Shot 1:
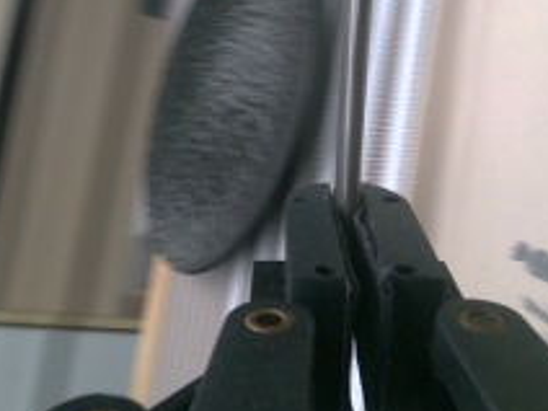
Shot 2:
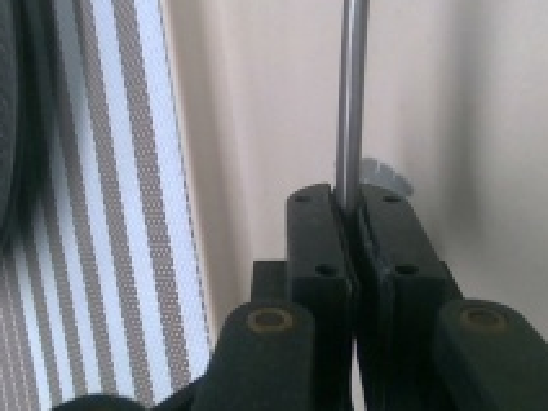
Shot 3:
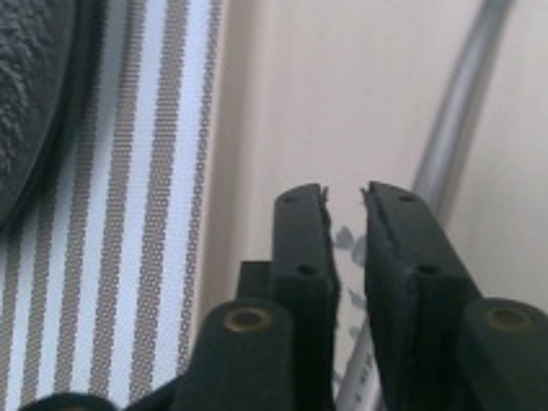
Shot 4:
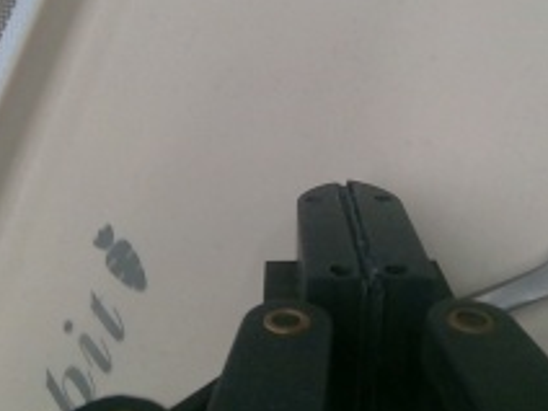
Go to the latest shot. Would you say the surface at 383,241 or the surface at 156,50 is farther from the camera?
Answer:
the surface at 156,50
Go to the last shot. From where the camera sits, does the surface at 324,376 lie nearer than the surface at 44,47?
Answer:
yep
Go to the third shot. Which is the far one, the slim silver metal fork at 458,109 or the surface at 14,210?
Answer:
the surface at 14,210
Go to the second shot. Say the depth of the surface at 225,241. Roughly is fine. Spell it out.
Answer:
fifteen centimetres
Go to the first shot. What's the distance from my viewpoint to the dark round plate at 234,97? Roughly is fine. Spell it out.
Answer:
thirty-five centimetres
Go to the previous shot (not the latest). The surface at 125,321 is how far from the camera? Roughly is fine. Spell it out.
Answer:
twenty centimetres
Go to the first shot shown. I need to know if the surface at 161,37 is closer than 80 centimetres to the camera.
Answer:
nope
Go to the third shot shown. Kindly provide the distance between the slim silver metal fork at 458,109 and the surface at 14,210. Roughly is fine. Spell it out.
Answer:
sixteen centimetres
